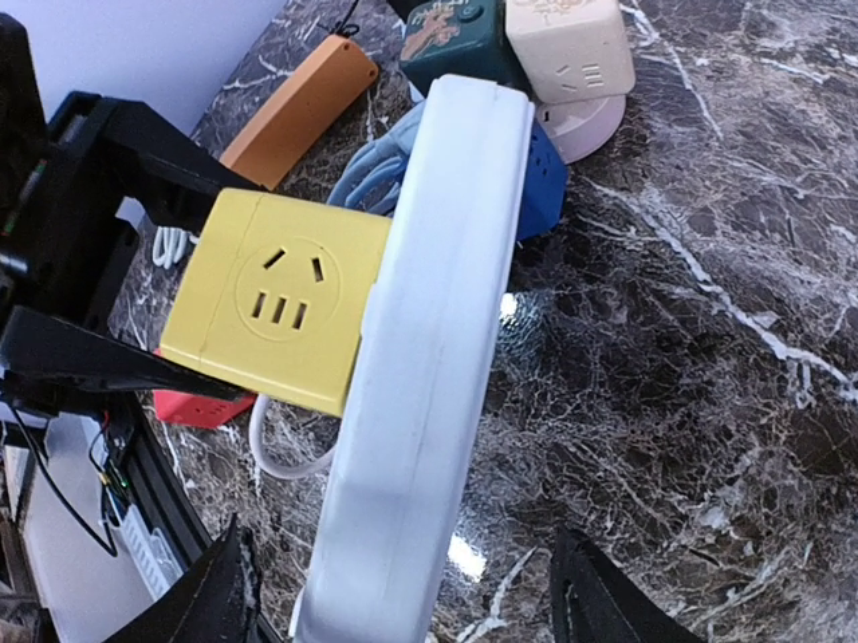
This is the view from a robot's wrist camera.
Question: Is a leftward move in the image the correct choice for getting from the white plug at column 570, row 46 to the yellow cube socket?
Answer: Yes

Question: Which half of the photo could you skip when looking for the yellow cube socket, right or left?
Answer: Right

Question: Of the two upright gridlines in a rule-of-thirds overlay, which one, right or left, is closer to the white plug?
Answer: Right

